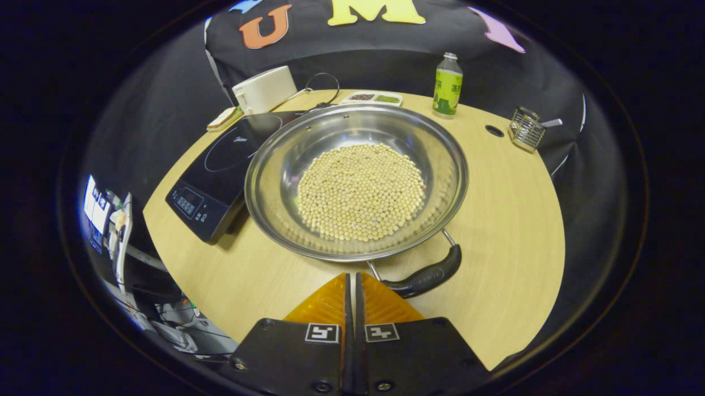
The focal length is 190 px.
The photo places the surface at (x=233, y=271) at a depth of 21.0 cm.
The distance from the camera to the surface at (x=278, y=183) is 23.8 cm.
Between the surface at (x=292, y=303) and the surface at (x=240, y=259), the distance is 11.3 cm.
The estimated distance from the surface at (x=279, y=306) to the surface at (x=277, y=282) is 3.8 cm.
The direct distance between the surface at (x=278, y=183) and the surface at (x=433, y=76) works out to 65.2 cm.
The photo places the surface at (x=279, y=306) at a depth of 17.8 cm.
Relative to the camera, the surface at (x=292, y=303) sits at a depth of 18.1 cm.
The distance from the camera to the surface at (x=240, y=259) is 22.1 cm.
